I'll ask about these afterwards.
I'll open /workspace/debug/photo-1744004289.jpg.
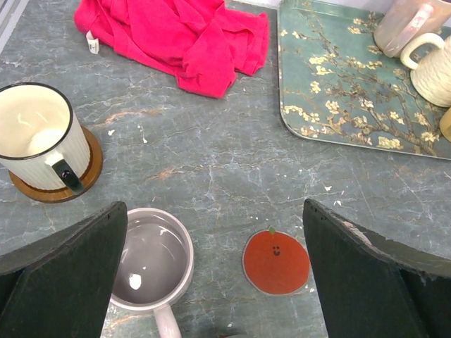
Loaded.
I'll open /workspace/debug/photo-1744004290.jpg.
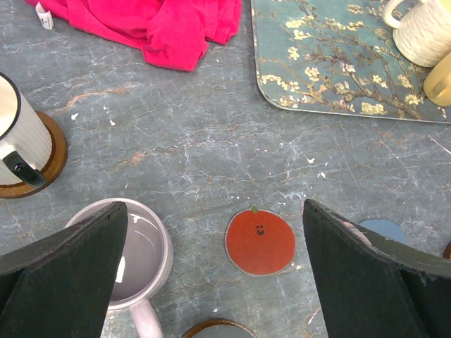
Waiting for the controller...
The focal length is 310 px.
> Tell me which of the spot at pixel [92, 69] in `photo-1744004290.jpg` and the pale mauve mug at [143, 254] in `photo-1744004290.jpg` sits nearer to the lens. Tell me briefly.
The pale mauve mug at [143, 254] in `photo-1744004290.jpg` is nearer.
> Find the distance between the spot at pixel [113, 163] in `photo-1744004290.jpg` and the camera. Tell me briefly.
0.367 meters or so.
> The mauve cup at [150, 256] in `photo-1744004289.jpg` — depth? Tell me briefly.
I'd say 0.353 meters.
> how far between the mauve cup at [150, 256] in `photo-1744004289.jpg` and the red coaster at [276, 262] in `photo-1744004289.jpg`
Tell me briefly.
That's roughly 0.154 meters.
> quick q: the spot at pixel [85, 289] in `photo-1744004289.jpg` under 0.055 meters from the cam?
No
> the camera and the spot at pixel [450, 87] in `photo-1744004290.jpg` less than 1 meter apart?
Yes
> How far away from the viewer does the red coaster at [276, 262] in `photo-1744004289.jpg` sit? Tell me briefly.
The red coaster at [276, 262] in `photo-1744004289.jpg` sits about 0.383 meters away.
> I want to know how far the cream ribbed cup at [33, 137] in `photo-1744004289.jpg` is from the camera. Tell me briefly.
0.356 meters.
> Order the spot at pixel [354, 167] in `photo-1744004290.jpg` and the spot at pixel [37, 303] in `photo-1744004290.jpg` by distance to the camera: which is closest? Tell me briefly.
The nearer one is the spot at pixel [37, 303] in `photo-1744004290.jpg`.
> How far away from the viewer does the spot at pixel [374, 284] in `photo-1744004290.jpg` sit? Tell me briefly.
About 0.082 meters from the camera.
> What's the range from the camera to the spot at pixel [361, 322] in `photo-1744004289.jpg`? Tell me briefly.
Maybe 0.090 meters.
